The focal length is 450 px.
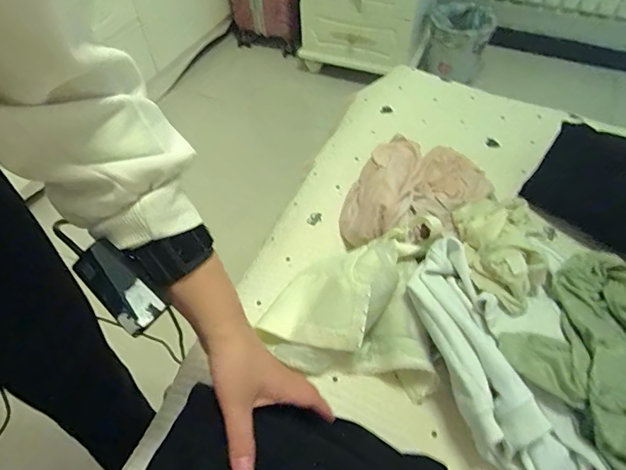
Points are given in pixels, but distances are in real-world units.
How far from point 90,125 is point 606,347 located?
0.479 meters

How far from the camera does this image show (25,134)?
280 millimetres

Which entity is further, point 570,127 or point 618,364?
point 570,127

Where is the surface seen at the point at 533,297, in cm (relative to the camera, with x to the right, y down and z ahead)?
(23.8, 6.8, 48.2)

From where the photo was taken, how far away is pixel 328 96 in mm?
1632

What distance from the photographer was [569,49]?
177.5cm

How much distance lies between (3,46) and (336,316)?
0.355 metres

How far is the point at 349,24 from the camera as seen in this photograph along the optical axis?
1464 mm

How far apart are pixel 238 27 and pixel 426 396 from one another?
1.667 m

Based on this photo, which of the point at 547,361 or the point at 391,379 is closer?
the point at 547,361

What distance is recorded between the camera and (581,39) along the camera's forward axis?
5.630ft

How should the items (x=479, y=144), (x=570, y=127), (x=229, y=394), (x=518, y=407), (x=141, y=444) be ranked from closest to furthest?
(x=229, y=394), (x=518, y=407), (x=141, y=444), (x=570, y=127), (x=479, y=144)

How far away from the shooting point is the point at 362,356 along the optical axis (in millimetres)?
504

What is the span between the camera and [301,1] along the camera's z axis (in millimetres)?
1471

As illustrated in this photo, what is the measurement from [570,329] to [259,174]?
1.551 m

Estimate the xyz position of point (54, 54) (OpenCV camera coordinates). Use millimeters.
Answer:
(-146, -102, 252)

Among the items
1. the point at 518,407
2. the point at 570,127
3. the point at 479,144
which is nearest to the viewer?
the point at 518,407

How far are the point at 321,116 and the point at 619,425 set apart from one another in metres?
1.419

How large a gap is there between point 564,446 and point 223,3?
1.756 meters

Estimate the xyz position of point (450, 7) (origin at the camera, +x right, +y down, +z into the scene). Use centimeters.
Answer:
(48.5, -80.3, 157.8)

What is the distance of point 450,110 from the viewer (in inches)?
30.62

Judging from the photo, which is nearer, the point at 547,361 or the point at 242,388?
the point at 242,388

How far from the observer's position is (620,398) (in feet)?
1.317
